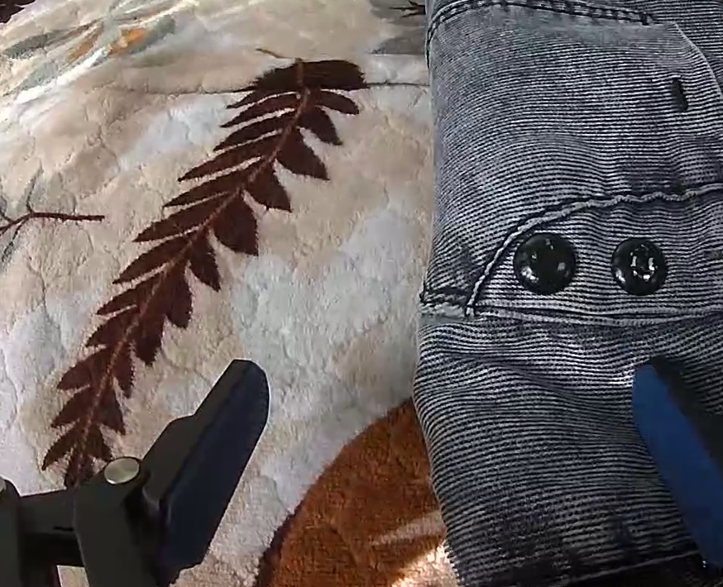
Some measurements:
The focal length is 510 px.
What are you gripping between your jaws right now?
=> Nothing; the jaws are open
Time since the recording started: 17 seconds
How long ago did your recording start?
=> The recording started 17 seconds ago.
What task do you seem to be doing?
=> I seem to be about to handle or fold a grey striped denim garment.
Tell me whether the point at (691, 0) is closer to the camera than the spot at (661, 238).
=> No
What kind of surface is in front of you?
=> A soft, leaf-patterned blanket
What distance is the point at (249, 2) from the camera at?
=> 27.0 centimeters
